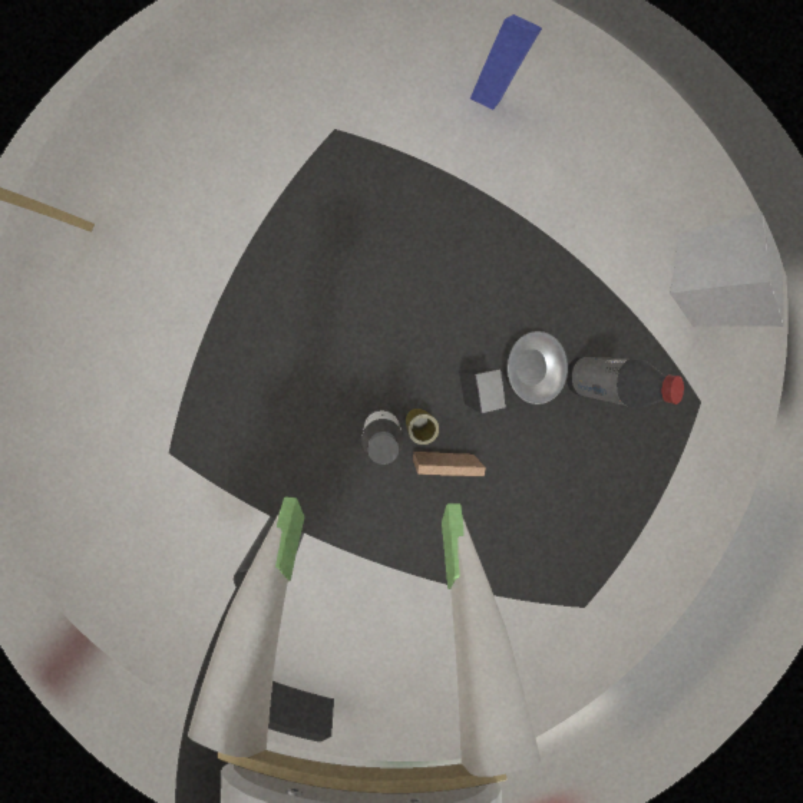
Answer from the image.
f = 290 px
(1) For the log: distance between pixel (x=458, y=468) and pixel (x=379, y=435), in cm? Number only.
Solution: 11.9
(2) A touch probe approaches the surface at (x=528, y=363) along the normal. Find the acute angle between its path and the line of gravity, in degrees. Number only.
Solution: 0
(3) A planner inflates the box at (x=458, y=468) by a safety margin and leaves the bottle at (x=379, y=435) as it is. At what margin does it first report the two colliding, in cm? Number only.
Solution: 3.3
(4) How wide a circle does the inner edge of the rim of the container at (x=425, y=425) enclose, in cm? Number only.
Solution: 2.8
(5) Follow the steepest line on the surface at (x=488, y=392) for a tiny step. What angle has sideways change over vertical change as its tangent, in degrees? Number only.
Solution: 90
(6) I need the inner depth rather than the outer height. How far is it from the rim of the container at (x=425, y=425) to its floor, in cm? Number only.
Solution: 4.7
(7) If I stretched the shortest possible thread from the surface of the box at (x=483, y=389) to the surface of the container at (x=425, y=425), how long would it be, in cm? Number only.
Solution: 4.9
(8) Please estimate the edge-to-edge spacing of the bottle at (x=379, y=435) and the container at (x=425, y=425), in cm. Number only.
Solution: 0.7
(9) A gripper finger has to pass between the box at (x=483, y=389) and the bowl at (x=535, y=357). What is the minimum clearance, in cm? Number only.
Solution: 2.8
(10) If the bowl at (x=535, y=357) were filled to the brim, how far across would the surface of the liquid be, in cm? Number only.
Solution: 9.5
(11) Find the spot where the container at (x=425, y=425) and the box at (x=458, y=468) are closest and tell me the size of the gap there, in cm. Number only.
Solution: 2.6
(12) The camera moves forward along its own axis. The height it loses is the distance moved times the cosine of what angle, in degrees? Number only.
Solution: 10
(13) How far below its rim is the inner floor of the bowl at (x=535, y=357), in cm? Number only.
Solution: 2.2
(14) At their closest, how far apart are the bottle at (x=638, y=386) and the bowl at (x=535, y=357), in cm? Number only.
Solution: 1.7
